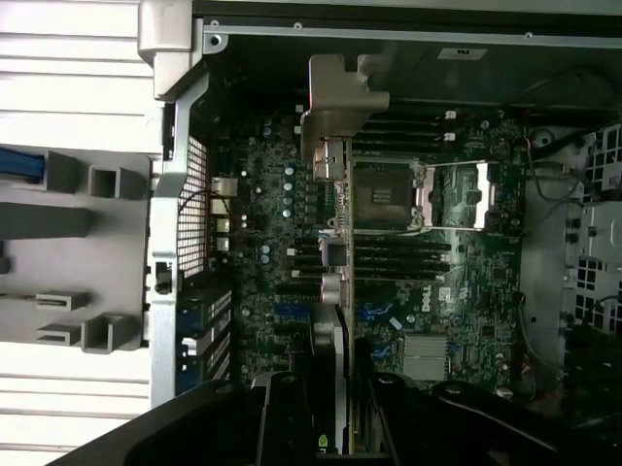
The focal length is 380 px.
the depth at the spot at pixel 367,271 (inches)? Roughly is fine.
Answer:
~15 inches.
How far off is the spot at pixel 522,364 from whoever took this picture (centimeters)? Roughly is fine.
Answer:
~38 centimeters.
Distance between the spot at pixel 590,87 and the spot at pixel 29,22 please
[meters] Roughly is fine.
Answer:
~0.54 meters.
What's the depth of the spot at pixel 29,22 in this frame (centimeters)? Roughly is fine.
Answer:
~40 centimeters.
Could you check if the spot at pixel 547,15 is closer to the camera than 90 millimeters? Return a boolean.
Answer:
False
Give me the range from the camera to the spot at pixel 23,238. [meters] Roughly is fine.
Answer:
~0.31 meters.
